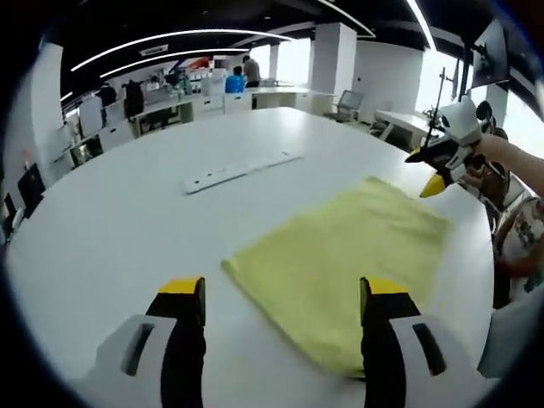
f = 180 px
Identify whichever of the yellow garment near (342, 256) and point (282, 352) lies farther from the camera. yellow garment near (342, 256)
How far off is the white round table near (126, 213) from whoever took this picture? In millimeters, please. 275
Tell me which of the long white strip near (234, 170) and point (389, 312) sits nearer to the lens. point (389, 312)
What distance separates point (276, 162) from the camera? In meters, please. 0.42
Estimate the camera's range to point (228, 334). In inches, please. 6
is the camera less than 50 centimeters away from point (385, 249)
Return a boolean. true
